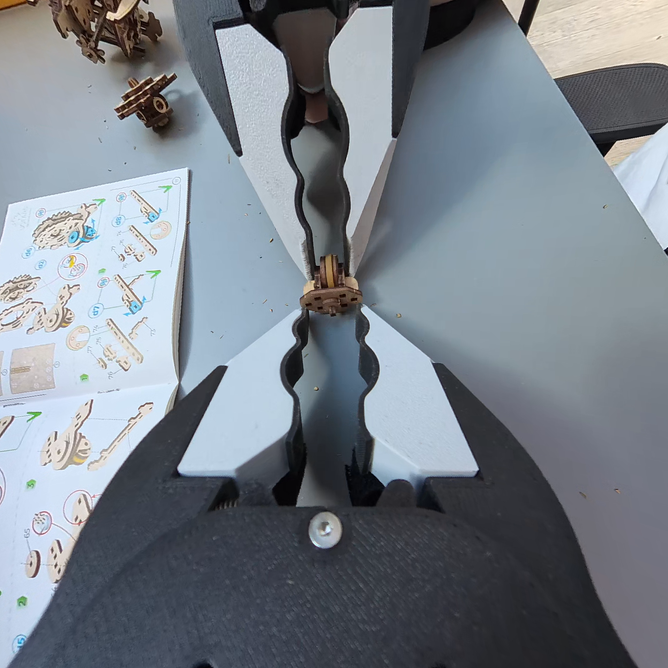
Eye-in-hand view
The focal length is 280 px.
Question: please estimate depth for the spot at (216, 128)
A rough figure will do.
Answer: About 21 cm.

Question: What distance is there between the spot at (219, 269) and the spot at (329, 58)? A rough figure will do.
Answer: About 12 cm.

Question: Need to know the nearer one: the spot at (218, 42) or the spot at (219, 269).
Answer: The spot at (218, 42).

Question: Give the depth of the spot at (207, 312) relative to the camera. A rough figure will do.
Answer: About 17 cm.

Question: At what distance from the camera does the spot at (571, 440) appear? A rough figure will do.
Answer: About 13 cm.

